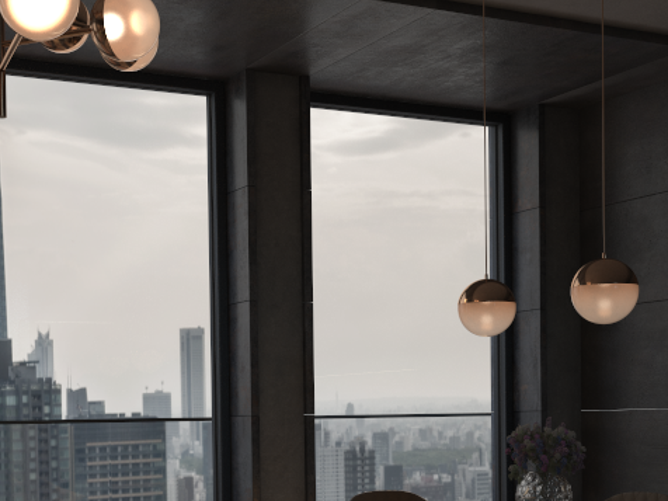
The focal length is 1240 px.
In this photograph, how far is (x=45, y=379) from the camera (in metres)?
6.20

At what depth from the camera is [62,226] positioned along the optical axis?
20.8 ft

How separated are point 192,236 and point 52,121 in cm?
94

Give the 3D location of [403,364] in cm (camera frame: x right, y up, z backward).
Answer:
(41, -66, -729)

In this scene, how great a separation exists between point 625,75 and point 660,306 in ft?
4.16

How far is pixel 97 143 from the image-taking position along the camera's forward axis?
6.51 meters

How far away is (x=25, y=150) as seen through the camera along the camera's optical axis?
6.31 m

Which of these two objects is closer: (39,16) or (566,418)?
(39,16)

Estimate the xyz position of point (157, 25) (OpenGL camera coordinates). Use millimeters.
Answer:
(-477, 595, -3448)

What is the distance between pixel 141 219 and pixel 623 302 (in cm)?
290

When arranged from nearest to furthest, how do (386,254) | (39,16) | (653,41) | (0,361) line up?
(39,16), (0,361), (653,41), (386,254)

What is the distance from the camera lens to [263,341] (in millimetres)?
6550

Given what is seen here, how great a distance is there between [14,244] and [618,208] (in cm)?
347

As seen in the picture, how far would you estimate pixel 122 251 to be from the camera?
650 centimetres

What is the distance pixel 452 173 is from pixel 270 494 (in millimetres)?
2324

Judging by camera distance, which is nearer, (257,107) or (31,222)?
(31,222)

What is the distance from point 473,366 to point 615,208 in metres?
1.22

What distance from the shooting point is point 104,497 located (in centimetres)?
627

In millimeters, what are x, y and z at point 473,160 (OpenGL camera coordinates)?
(828, 520, -7711)

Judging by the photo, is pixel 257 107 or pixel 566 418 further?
pixel 566 418

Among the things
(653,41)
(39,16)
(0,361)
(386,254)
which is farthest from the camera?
(386,254)

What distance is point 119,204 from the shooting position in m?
6.53

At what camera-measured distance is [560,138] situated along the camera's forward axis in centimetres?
772
